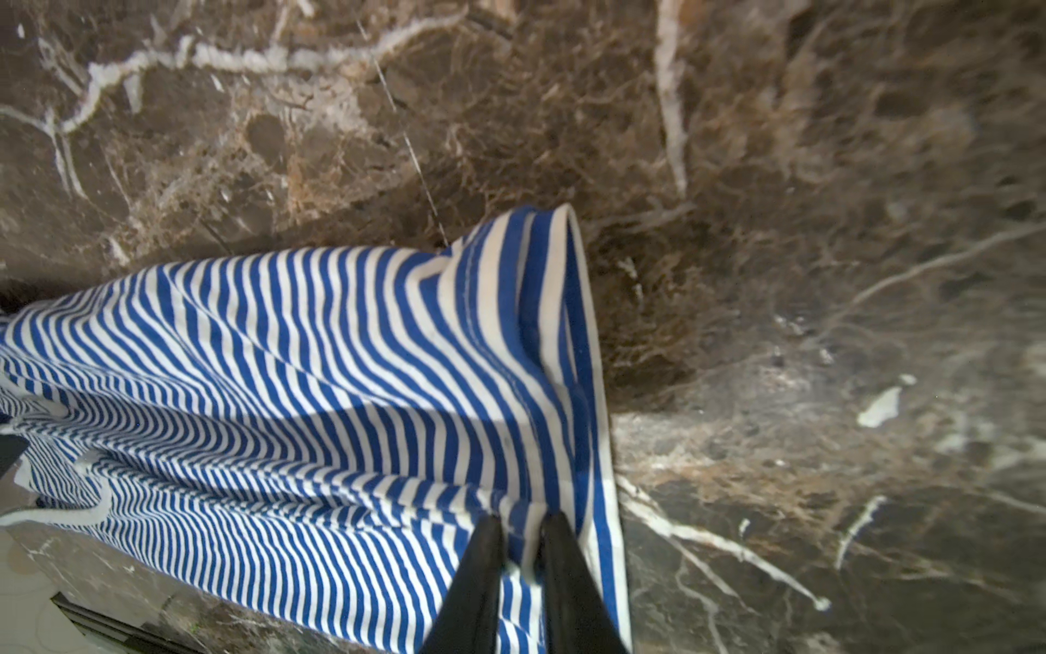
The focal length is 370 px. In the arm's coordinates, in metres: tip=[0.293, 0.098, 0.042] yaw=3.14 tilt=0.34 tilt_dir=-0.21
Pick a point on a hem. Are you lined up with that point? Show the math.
Hem: at (578, 395)
Where the gripper would land: (523, 534)
Offset right in the picture ≈ 0.007 m
Offset up in the picture ≈ 0.025 m
Picture right, in the arm's axes = (cos(yaw), sin(yaw)) = (cos(3.14), sin(3.14)) = (-1.000, 0.002)
Picture up, in the arm's axes = (-sin(yaw), cos(yaw)) = (-0.002, -1.000)
Move = offset right × picture right + offset up × picture up = 0.007 × (-1.000, 0.002) + 0.025 × (-0.002, -1.000) = (-0.007, -0.025) m
Goal = tip + move = (0.293, 0.098) + (-0.007, -0.025) = (0.286, 0.073) m
Distance to move = √((-0.007)² + (-0.025)²) = 0.026 m
Lined up (within 0.02 m)? 0.026 ≥ 0.02, so no
